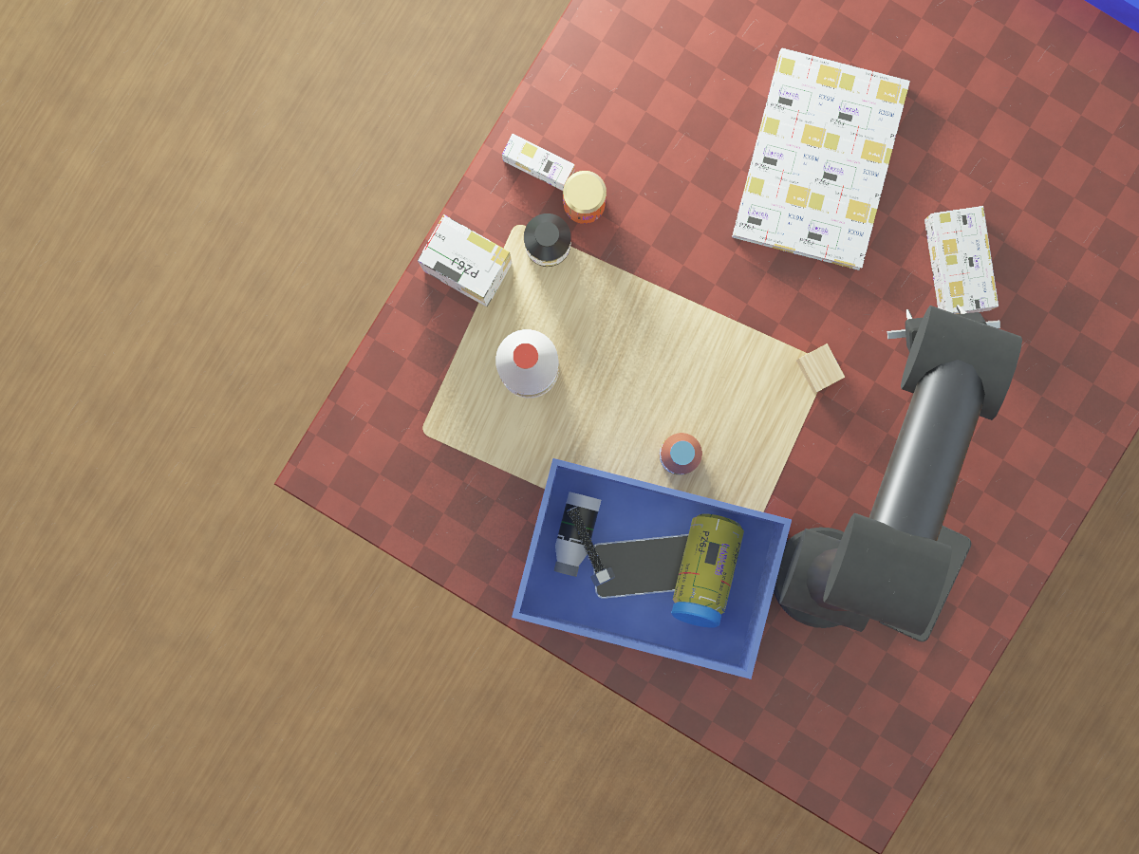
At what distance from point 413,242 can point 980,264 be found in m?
1.186

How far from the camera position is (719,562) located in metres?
3.648

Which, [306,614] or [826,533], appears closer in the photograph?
[826,533]

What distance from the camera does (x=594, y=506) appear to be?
3.692 meters

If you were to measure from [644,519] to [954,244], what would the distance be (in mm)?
523

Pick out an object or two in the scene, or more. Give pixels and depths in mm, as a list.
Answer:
- box (961, 260): 3667 mm
- bottle (681, 454): 3622 mm

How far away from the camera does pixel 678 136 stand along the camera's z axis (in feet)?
12.294

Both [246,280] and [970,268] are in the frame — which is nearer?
[970,268]

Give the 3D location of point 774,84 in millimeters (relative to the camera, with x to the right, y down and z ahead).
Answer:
(259, -434, 3714)

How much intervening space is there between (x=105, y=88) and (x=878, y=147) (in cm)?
142.7

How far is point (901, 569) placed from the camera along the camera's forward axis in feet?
9.711

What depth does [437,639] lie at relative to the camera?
14.946 ft

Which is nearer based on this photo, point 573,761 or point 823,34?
point 823,34

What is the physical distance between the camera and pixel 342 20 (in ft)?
15.044

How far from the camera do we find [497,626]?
4.556 m

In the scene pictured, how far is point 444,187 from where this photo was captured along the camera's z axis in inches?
180.21

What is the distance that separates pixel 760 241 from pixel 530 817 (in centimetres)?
122.7

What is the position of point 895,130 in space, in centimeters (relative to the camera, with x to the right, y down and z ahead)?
(41.3, -37.6, 371.2)
